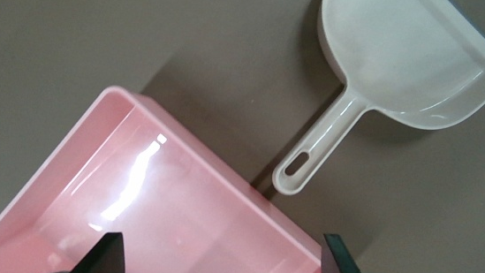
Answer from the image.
For a straight-on approach to the dustpan handle, shift the end effector 7.2 centimetres right and 1.2 centimetres up.
Ignoring sideways offset, the dustpan handle is ahead of the fingertips along the gripper's pointing direction by 18.4 centimetres.
